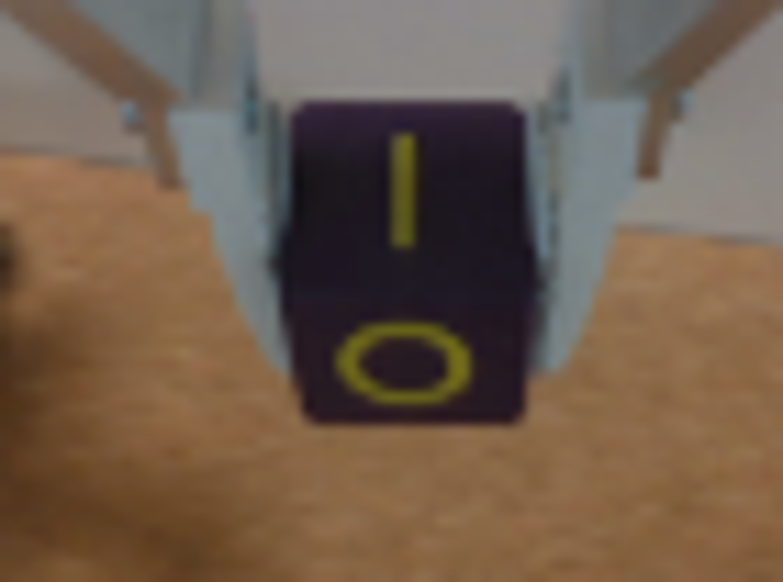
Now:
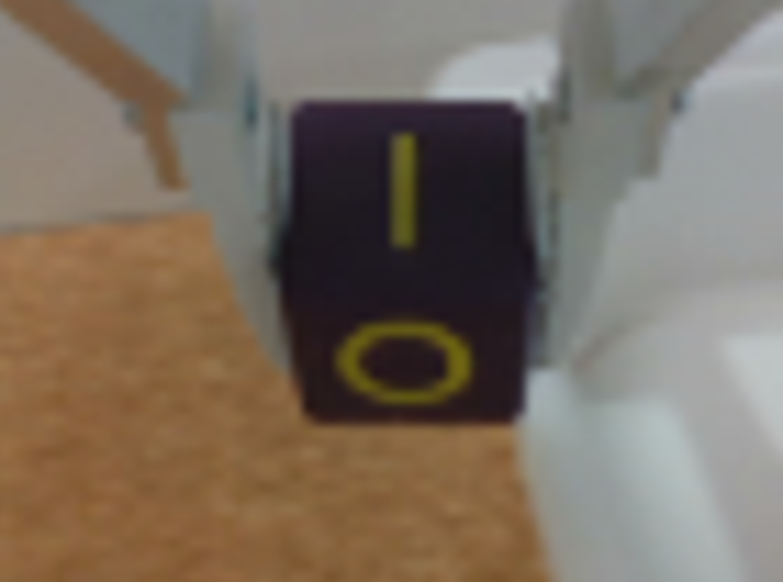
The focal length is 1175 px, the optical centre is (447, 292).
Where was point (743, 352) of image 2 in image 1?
out of view
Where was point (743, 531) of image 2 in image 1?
out of view
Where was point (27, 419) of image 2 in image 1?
out of view
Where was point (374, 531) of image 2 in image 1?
out of view
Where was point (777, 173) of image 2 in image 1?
out of view
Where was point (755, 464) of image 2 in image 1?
out of view
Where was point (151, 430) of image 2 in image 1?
out of view
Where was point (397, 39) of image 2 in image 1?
out of view
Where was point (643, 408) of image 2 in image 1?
out of view
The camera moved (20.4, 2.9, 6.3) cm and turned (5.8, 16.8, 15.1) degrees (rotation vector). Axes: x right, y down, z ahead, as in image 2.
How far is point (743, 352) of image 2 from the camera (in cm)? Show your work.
In image 1: out of view, so can't triangulate
Estimated depth ≈ 39.9 cm
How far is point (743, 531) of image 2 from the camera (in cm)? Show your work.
In image 1: out of view, so can't triangulate
Estimated depth ≈ 35.0 cm
